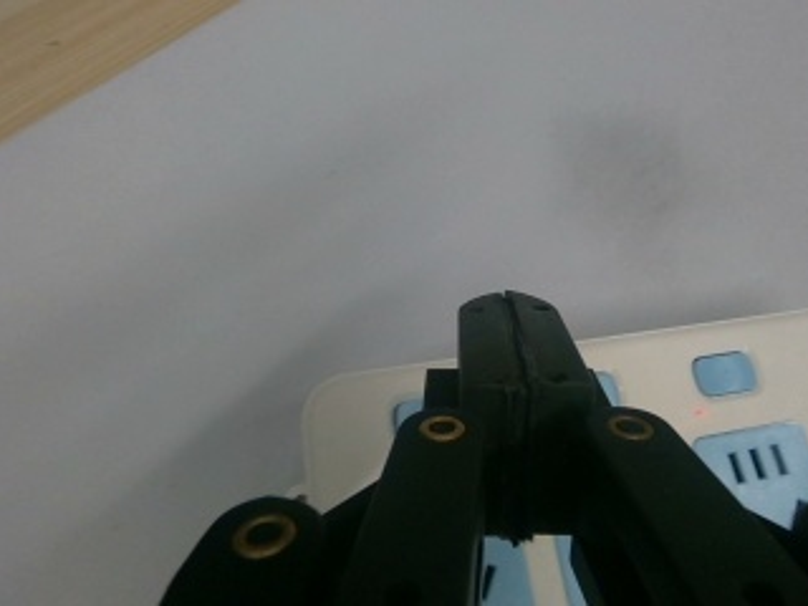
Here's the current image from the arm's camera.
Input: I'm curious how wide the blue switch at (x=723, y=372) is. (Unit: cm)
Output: 1.1 cm.
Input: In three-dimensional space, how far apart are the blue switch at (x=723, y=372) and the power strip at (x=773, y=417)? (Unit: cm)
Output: 1.8 cm.
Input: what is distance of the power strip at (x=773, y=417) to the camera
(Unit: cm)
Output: 15.0 cm.
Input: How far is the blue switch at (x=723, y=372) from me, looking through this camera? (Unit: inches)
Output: 6.0 in.
